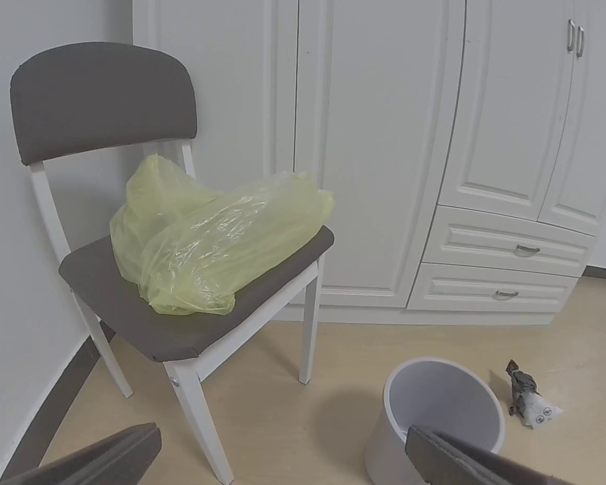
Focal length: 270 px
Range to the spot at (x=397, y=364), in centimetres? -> 75.9 cm
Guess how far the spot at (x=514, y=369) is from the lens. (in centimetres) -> 64.3 cm
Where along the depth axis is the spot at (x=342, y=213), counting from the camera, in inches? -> 29.4 in
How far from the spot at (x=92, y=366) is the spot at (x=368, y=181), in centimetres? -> 96.6 cm
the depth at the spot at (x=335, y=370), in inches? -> 28.7 in
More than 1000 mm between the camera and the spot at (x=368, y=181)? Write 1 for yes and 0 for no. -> 0
